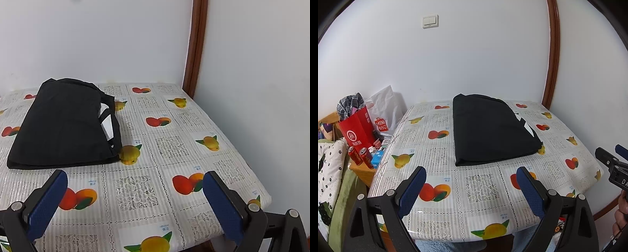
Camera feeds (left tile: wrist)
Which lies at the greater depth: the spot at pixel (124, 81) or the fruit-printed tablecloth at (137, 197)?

The spot at pixel (124, 81)

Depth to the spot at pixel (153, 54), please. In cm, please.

73.3 centimeters

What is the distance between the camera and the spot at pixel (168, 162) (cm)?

40.5 centimeters

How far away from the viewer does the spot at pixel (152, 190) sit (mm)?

332 millimeters

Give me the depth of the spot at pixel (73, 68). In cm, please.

65.4 centimeters

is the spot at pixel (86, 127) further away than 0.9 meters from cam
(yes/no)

No

